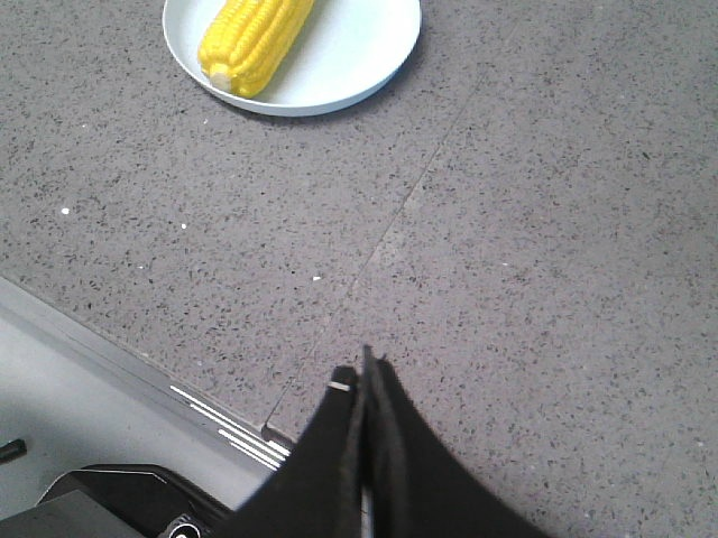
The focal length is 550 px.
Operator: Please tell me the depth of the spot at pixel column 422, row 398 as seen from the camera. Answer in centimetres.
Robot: 29.2 cm
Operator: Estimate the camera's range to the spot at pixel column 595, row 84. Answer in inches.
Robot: 15.8 in
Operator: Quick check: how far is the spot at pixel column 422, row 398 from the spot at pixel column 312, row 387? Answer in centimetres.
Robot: 5.8 cm
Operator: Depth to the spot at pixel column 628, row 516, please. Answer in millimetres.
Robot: 268 mm
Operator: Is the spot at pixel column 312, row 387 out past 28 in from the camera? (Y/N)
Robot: N
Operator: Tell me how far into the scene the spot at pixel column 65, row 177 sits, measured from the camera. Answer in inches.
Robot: 13.7 in
